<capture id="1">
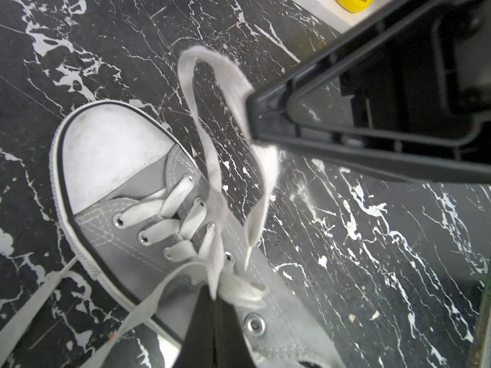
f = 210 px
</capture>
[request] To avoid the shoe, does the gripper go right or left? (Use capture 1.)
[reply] right
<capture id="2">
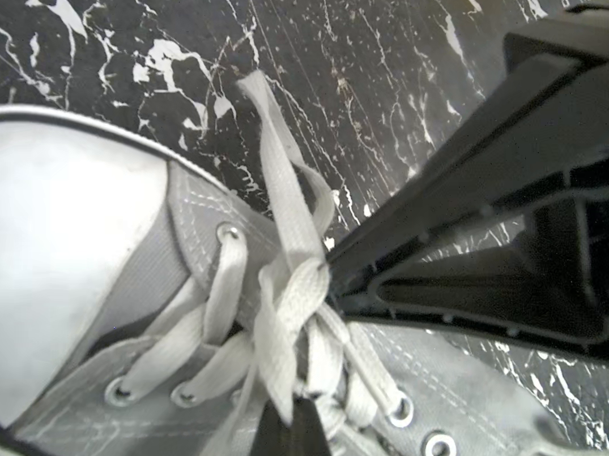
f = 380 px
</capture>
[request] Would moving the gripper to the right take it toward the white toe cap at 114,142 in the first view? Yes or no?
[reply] No.
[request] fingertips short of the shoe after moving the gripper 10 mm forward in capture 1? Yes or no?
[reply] Yes.
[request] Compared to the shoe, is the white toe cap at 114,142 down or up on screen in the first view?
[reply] up
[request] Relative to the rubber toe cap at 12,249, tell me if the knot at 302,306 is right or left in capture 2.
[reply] right
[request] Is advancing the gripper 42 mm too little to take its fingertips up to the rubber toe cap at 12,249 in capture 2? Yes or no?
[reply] No.
